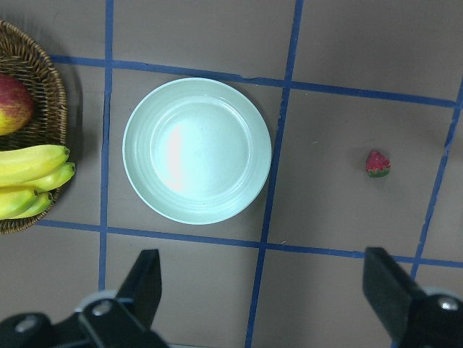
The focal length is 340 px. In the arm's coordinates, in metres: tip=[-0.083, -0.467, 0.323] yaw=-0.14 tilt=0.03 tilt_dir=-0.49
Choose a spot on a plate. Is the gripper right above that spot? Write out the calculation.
Plate: pixel (197, 146)
Spot straight below the gripper: (243, 152)
Error right in the picture ≈ -0.064 m
Error up in the picture ≈ 0.009 m
Picture right, in the arm's axes = (cos(yaw), sin(yaw)) = (cos(-0.14), sin(-0.14)) = (0.990, -0.140)
Picture up, in the arm's axes = (-sin(yaw), cos(yaw)) = (0.140, 0.990)
Move = error right × picture right + error up × picture up = -0.064 × (0.990, -0.140) + 0.009 × (0.140, 0.990) = (-0.062, 0.018) m
Goal = tip + move = (-0.083, -0.467) + (-0.062, 0.018) = (-0.145, -0.449) m
Distance to move = √((-0.062)² + 0.018²) = 0.065 m
Lined up (within 0.02 m)? 0.065 ≥ 0.02, so no
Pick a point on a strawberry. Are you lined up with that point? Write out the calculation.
Strawberry: pixel (378, 164)
Spot straight below the gripper: (243, 152)
Error right in the picture ≈ 0.179 m
Error up in the picture ≈ -0.018 m
Picture right, in the arm's axes = (cos(yaw), sin(yaw)) = (cos(-0.14), sin(-0.14)) = (0.990, -0.140)
Picture up, in the arm's axes = (-sin(yaw), cos(yaw)) = (0.140, 0.990)
Move = error right × picture right + error up × picture up = 0.179 × (0.990, -0.140) + (-0.018) × (0.140, 0.990) = (0.175, -0.043) m
Goal = tip + move = (-0.083, -0.467) + (0.175, -0.043) = (0.092, -0.510) m
Distance to move = √(0.175² + (-0.043)²) = 0.180 m
Lined up (within 0.02 m)? 0.180 ≥ 0.02, so no
